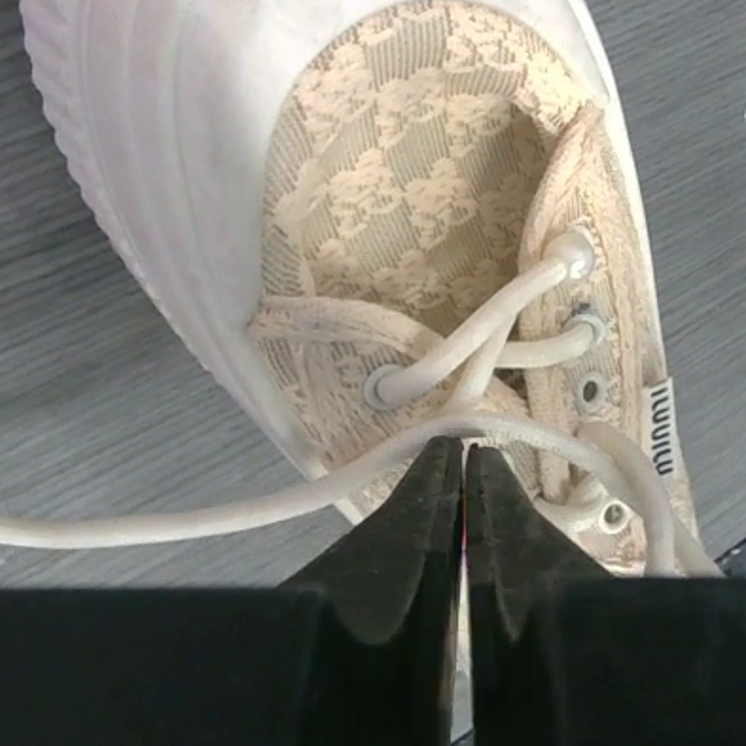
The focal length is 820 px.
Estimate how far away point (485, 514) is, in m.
0.10
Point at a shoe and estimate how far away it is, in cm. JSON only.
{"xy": [324, 76], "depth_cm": 11.3}
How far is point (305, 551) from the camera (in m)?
0.22
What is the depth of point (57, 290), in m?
0.16
